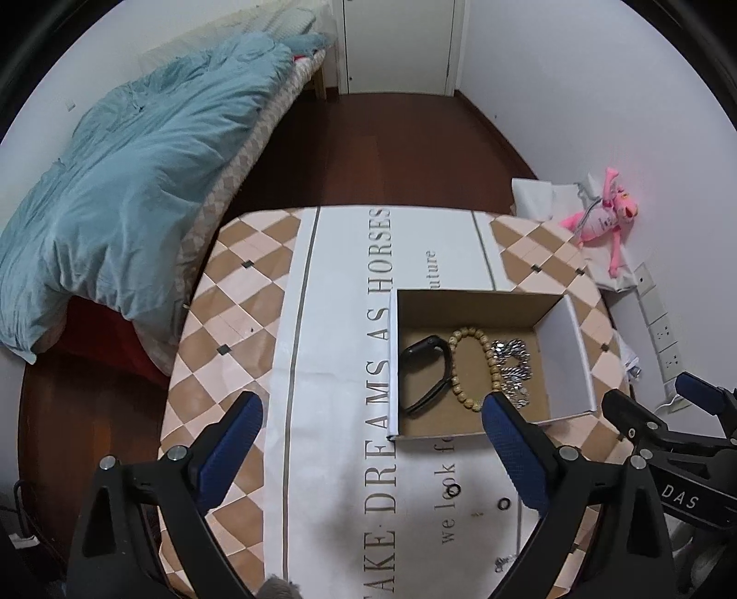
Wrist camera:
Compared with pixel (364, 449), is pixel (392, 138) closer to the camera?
no
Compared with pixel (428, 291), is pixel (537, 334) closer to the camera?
no
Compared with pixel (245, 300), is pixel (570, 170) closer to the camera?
no
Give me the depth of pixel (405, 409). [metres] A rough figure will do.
Its depth is about 0.25 m.
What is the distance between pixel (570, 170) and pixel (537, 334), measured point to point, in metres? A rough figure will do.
I'd say 0.99 m.
